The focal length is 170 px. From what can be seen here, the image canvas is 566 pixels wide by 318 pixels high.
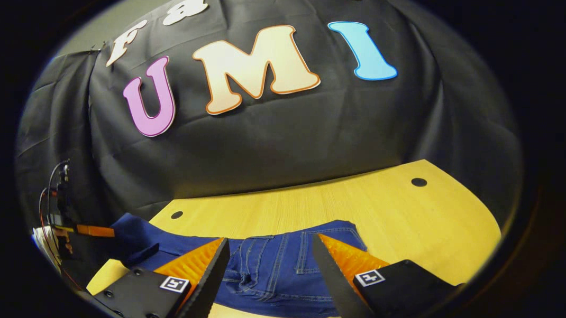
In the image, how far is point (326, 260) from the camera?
0.099 meters

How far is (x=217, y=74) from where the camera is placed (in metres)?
0.426

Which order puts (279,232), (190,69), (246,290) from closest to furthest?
1. (246,290)
2. (279,232)
3. (190,69)

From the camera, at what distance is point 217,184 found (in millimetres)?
571

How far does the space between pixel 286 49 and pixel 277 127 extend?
0.919 ft

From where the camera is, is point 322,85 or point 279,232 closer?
point 279,232

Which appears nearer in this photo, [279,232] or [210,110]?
[279,232]

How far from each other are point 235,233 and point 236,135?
319 mm

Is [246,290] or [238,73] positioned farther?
[238,73]

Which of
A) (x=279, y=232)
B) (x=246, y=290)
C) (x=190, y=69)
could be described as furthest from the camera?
(x=190, y=69)

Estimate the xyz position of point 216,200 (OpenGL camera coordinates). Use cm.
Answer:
(-24.0, -17.3, -56.2)

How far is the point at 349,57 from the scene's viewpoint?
41.4cm

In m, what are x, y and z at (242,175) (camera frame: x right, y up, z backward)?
(-0.135, -0.061, -0.551)

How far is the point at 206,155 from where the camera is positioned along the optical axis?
522 mm

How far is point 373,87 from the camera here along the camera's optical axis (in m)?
0.441

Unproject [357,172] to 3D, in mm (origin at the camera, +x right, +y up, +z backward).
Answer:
(263, -50, -549)

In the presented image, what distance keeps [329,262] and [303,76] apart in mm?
489

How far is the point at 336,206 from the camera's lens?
41.5 cm

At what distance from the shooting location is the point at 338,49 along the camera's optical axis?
1.337 ft

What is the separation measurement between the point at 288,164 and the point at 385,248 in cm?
39.0

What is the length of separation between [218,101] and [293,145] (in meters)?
0.272

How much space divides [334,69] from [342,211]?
456 millimetres

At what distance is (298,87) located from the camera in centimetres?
44.4
